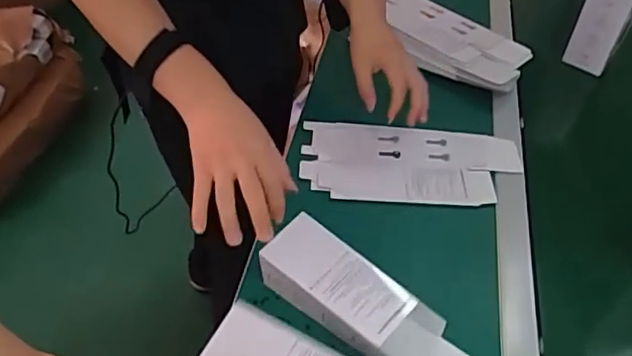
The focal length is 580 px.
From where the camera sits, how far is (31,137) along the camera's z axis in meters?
1.739

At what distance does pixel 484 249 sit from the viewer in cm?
83.4

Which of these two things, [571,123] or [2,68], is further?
[2,68]

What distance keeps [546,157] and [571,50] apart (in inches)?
12.23

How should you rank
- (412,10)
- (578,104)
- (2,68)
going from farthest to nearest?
(2,68)
(578,104)
(412,10)

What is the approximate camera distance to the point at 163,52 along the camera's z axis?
61.6cm

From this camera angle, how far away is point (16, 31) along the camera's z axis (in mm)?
1698

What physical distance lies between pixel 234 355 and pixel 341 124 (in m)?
0.429

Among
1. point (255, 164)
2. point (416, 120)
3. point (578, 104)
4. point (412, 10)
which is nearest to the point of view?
point (255, 164)

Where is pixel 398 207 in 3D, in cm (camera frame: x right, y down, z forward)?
(11.1, 3.9, 78.1)

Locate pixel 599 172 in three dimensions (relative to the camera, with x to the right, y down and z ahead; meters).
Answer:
(0.602, -0.012, 1.236)

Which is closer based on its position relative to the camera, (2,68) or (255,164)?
(255,164)

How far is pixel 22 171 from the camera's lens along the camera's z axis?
68.88 inches

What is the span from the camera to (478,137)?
870 millimetres

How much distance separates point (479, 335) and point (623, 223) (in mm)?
546

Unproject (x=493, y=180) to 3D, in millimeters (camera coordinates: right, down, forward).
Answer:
(250, 3, 819)

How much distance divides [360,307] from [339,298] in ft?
0.080

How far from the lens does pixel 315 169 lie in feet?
2.644

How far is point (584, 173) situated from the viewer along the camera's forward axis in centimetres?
124.8

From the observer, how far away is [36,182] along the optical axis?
1755 millimetres

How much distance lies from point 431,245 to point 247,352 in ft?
1.289

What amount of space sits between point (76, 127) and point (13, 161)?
0.678 ft

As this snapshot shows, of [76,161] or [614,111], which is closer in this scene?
[614,111]
